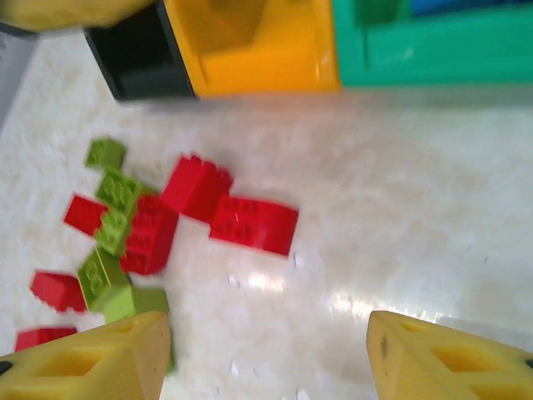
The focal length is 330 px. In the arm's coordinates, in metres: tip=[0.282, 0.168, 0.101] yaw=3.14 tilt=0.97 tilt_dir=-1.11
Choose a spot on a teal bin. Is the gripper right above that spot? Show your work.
Teal bin: at (387, 46)
Going straight down, the gripper lands at: (368, 329)
Gap right in the picture ≈ 0.039 m
Gap up in the picture ≈ 0.129 m
Picture right, in the arm's axes = (cos(yaw), sin(yaw)) = (cos(3.14), sin(3.14)) = (-1.000, 0.002)
Picture up, in the arm's axes = (-sin(yaw), cos(yaw)) = (-0.002, -1.000)
Move = gap right × picture right + gap up × picture up = 0.039 × (-1.000, 0.002) + 0.129 × (-0.002, -1.000) = (-0.039, -0.129) m
Goal = tip + move = (0.282, 0.168) + (-0.039, -0.129) = (0.243, 0.039) m
Distance to move = √((-0.039)² + (-0.129)²) = 0.135 m
Lined up (within 0.02 m)? 0.135 ≥ 0.02, so no
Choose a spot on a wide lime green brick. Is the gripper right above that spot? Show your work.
Wide lime green brick: at (102, 279)
Going straight down, the gripper lands at: (368, 329)
Gap right in the picture ≈ -0.205 m
Gap up in the picture ≈ 0.040 m
Picture right, in the arm's axes = (cos(yaw), sin(yaw)) = (cos(3.14), sin(3.14)) = (-1.000, 0.002)
Picture up, in the arm's axes = (-sin(yaw), cos(yaw)) = (-0.002, -1.000)
Move = gap right × picture right + gap up × picture up = -0.205 × (-1.000, 0.002) + 0.040 × (-0.002, -1.000) = (0.205, -0.040) m
Goal = tip + move = (0.282, 0.168) + (0.205, -0.040) = (0.487, 0.128) m
Distance to move = √(0.205² + (-0.040)²) = 0.209 m
Lined up (within 0.02 m)? 0.209 ≥ 0.02, so no
